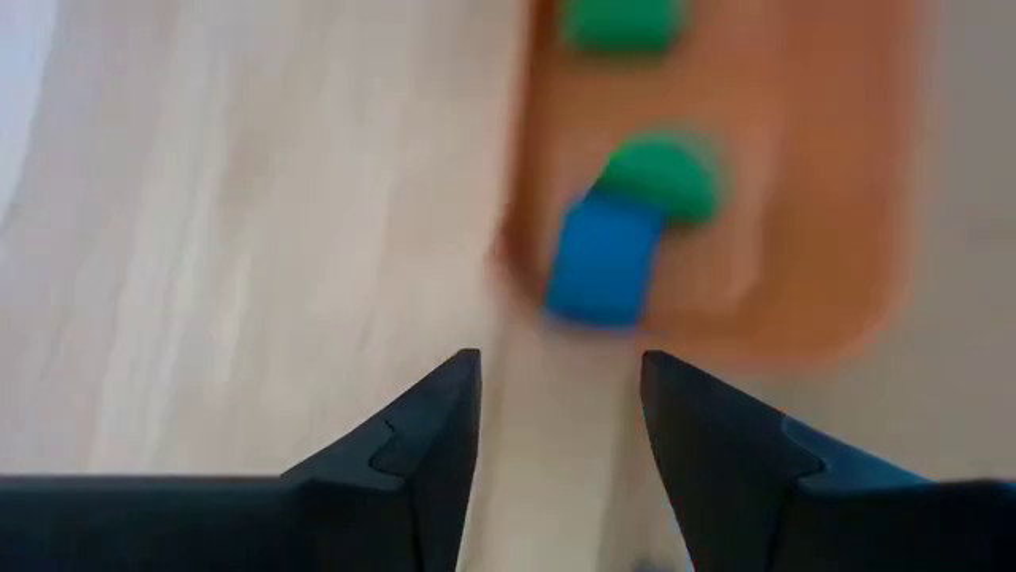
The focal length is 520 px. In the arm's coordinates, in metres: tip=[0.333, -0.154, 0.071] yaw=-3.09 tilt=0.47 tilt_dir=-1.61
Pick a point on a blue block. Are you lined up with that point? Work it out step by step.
Blue block: pixel (600, 272)
Spot straight below the gripper: (531, 369)
Offset right in the picture ≈ 0.021 m
Offset up in the picture ≈ 0.031 m
Picture right, in the arm's axes = (cos(yaw), sin(yaw)) = (cos(-3.09), sin(-3.09)) = (-0.999, -0.052)
Picture up, in the arm's axes = (-sin(yaw), cos(yaw)) = (0.052, -0.999)
Move = offset right × picture right + offset up × picture up = 0.021 × (-0.999, -0.052) + 0.031 × (0.052, -0.999) = (-0.019, -0.032) m
Goal = tip + move = (0.333, -0.154) + (-0.019, -0.032) = (0.314, -0.186) m
Distance to move = √((-0.019)² + (-0.032)²) = 0.037 m
Lined up (within 0.02 m)? 0.037 ≥ 0.02, so no
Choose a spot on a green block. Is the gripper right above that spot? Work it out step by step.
Green block: pixel (611, 26)
Spot straight below the gripper: (531, 369)
Offset right in the picture ≈ 0.026 m
Offset up in the picture ≈ 0.114 m
Picture right, in the arm's axes = (cos(yaw), sin(yaw)) = (cos(-3.09), sin(-3.09)) = (-0.999, -0.052)
Picture up, in the arm's axes = (-sin(yaw), cos(yaw)) = (0.052, -0.999)
Move = offset right × picture right + offset up × picture up = 0.026 × (-0.999, -0.052) + 0.114 × (0.052, -0.999) = (-0.020, -0.115) m
Goal = tip + move = (0.333, -0.154) + (-0.020, -0.115) = (0.313, -0.269) m
Distance to move = √((-0.020)² + (-0.115)²) = 0.117 m
Lined up (within 0.02 m)? 0.117 ≥ 0.02, so no
